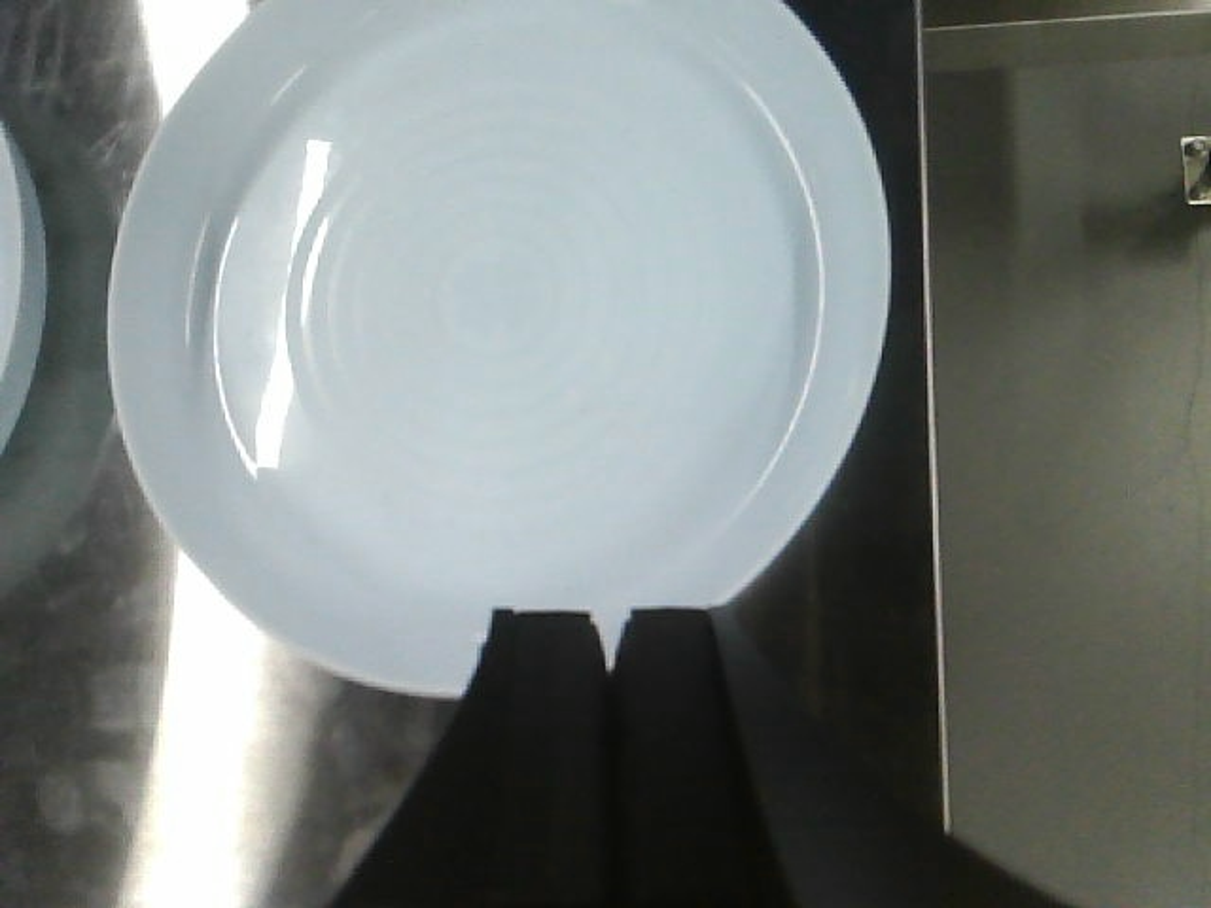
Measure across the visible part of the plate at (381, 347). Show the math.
Actual span ≈ 18.2 cm
Edge pixels: (110, 347), (880, 347)
Apparent span = 880 - 110 = 770 px
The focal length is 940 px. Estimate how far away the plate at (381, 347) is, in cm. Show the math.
Depth = focal length · actual span / apparent span = 940 · 18.2 / 770 = 22.2 cm
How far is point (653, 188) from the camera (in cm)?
23.7
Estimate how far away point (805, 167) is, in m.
0.226
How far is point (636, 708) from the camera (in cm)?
9.1
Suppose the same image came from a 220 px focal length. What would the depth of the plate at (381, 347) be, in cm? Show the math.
Depth = focal length · actual span / apparent span = 220 · 18.2 / 770 = 5.2 cm
